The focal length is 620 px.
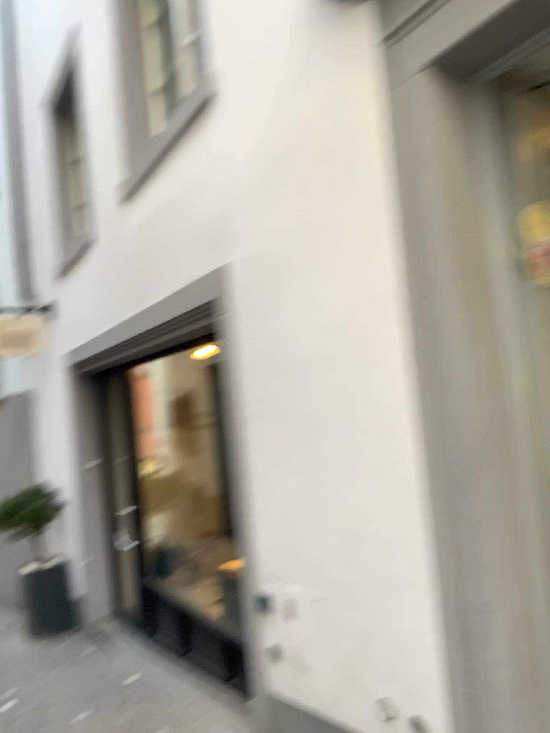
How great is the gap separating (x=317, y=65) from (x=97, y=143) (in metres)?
2.72

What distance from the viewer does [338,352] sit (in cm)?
213

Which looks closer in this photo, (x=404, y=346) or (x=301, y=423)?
(x=404, y=346)

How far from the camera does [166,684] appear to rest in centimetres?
409

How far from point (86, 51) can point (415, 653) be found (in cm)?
434

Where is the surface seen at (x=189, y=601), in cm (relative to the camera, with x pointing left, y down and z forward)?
(61, 176, 446)

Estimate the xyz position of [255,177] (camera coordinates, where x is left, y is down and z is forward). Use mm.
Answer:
(77, -742, 2520)

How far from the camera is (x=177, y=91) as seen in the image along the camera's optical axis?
11.2ft

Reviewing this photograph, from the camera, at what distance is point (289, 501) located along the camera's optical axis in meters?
2.44

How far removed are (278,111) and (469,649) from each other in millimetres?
1941

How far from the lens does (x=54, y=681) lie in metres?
4.48

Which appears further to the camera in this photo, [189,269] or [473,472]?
[189,269]

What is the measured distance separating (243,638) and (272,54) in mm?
2515

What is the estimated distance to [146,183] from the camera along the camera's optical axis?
3.62 meters

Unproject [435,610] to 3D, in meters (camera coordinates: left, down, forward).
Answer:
(-0.48, 0.74, 1.81)

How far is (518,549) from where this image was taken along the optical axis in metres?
1.80

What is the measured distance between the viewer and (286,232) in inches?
92.5

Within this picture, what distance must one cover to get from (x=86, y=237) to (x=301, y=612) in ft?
11.2

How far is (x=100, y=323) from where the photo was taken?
178 inches

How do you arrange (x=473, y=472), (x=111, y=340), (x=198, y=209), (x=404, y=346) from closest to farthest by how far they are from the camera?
(x=473, y=472) → (x=404, y=346) → (x=198, y=209) → (x=111, y=340)

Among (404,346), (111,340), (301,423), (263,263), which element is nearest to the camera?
(404,346)

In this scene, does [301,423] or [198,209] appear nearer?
[301,423]

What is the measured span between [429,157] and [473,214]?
221mm
